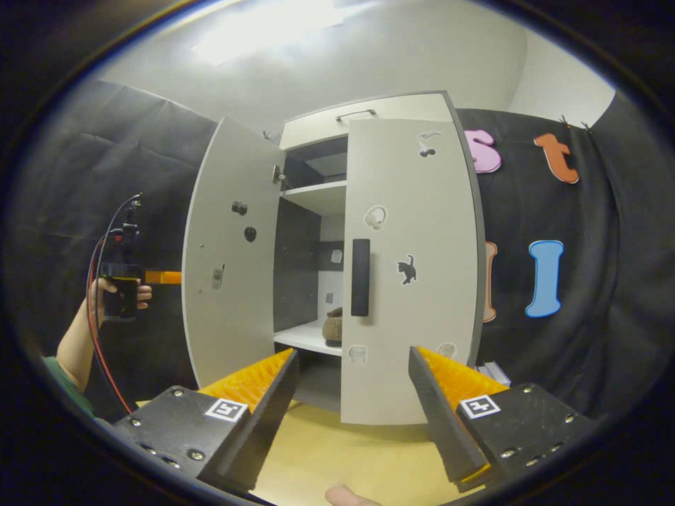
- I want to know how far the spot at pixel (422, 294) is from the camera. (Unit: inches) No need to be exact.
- Somewhere near 14 in.
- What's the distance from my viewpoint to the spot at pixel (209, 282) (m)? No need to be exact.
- It's about 0.39 m away.
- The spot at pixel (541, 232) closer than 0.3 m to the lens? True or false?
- false
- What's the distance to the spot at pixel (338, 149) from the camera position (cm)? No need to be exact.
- Depth: 60 cm.
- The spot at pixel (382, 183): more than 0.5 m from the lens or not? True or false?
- false
